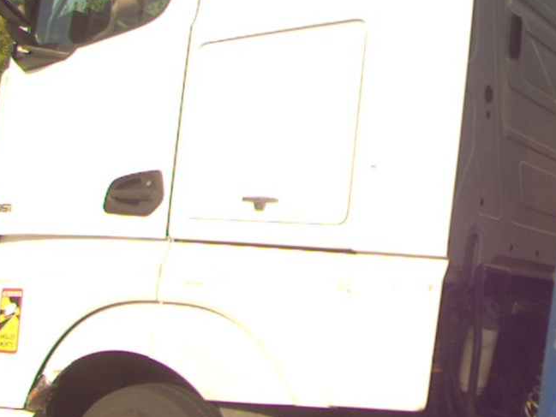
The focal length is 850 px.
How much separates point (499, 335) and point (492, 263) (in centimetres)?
26

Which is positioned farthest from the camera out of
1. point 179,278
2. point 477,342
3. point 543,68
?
point 543,68

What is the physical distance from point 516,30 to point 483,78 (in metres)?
0.37

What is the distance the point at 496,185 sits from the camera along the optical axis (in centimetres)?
289

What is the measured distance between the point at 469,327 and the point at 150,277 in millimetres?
1128

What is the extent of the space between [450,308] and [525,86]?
108 cm

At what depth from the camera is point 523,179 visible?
3.11 m

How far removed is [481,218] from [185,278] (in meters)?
1.02

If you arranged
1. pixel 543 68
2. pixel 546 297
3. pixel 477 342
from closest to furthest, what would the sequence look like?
1. pixel 477 342
2. pixel 543 68
3. pixel 546 297

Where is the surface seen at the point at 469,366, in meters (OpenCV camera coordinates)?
(0.58, 0.45, 2.45)

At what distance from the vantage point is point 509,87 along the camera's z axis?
295 cm

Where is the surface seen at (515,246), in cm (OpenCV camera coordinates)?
(90, 13, 307)

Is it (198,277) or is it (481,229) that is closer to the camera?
(481,229)

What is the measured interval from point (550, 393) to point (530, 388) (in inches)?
22.4

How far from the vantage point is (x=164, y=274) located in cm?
306

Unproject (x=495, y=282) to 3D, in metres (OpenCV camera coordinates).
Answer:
(0.70, 0.23, 2.61)

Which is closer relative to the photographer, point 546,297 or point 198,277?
point 198,277

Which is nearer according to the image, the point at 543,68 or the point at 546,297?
the point at 543,68

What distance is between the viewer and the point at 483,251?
2775mm

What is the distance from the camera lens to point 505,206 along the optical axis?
304 cm

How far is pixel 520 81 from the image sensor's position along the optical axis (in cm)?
309

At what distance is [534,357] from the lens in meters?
4.39

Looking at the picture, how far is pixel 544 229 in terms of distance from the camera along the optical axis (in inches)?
129
